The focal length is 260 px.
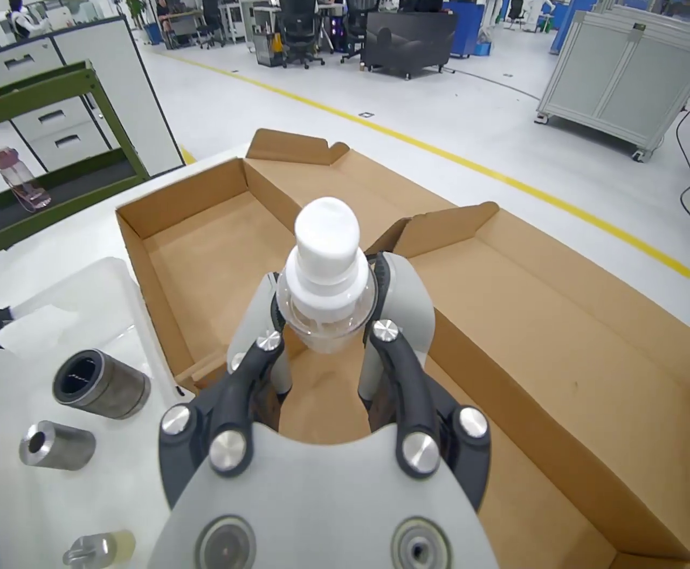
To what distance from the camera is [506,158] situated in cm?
180.7

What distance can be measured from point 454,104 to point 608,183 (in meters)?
1.647

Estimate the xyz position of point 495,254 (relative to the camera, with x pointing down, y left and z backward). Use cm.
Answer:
(-2.9, -23.0, -36.1)

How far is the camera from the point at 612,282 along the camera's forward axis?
0.301 metres

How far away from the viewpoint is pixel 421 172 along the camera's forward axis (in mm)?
1660

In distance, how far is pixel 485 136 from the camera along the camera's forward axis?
204.9 centimetres

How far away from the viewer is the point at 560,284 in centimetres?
32.6

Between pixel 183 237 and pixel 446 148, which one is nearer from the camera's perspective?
pixel 183 237

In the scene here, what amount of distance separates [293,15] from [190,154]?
10.422 feet

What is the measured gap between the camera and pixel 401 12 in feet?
9.372

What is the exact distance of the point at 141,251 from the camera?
1.237 ft

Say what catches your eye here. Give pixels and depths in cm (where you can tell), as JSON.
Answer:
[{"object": "cylinder", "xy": [57, 445]}, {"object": "bottle", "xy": [327, 258], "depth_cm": 7.3}, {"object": "bushing", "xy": [101, 382], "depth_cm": 21.7}]

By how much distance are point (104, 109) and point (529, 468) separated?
1.228 meters

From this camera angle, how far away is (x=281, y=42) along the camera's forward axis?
3.785 metres

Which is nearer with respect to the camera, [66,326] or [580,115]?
[66,326]

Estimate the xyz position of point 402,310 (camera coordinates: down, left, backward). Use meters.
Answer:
(0.014, -0.027, -0.105)

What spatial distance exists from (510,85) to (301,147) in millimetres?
4134

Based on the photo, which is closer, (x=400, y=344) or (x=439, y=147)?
(x=400, y=344)
